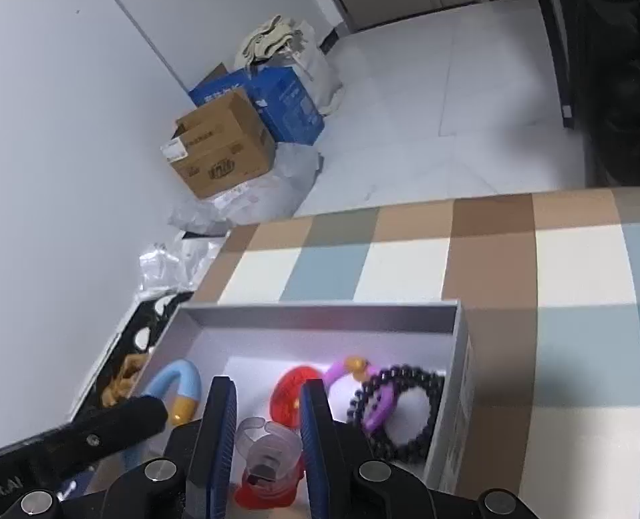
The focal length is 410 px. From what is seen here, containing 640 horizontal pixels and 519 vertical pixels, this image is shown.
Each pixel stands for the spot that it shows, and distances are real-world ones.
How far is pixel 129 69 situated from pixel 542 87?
4.210 feet

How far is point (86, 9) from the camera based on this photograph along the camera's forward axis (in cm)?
91.9

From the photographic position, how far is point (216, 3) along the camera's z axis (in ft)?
4.637

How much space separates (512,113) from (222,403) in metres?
1.226

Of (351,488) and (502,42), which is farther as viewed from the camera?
(502,42)

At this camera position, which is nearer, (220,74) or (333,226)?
(333,226)

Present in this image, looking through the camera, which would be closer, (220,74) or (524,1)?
(220,74)

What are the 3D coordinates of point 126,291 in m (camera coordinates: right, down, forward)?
(-0.538, 0.087, 1.060)

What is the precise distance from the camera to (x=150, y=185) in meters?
1.147

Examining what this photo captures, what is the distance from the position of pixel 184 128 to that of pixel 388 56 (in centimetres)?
110.8

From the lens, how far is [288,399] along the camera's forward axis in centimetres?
23.7

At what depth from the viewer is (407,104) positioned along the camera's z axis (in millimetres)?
1348

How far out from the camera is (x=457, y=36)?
1619mm

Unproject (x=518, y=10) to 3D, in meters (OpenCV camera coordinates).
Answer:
(1.020, -1.237, 1.605)

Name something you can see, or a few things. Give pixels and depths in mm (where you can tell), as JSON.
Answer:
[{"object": "box", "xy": [325, 315], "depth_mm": 211}, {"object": "bangle", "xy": [178, 388]}]

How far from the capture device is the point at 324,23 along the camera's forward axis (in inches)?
86.38

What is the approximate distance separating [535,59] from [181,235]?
4.555 ft

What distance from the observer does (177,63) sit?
4.072 feet
